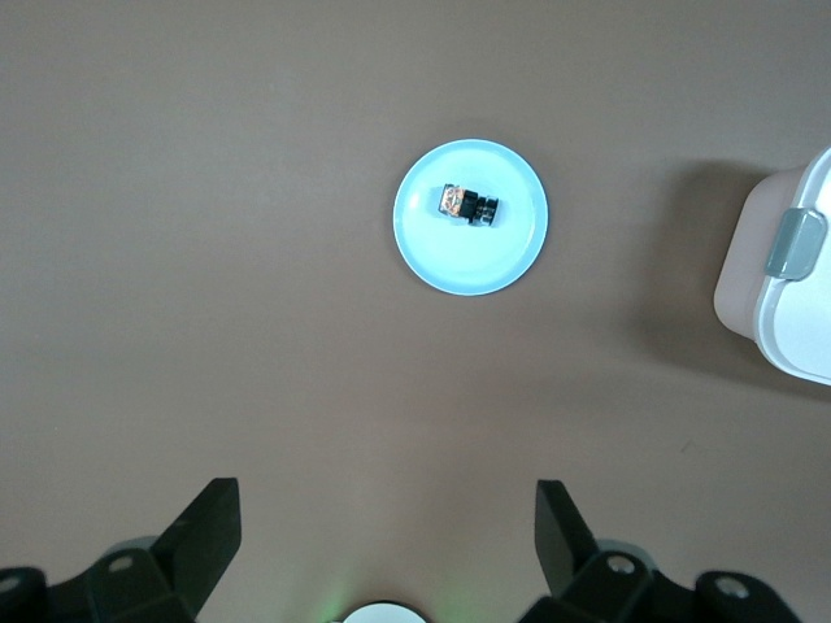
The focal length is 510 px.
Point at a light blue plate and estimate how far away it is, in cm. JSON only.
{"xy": [469, 260], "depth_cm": 62.7}
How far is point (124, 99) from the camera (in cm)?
62.3
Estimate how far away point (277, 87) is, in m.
0.611
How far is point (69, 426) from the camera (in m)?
0.698
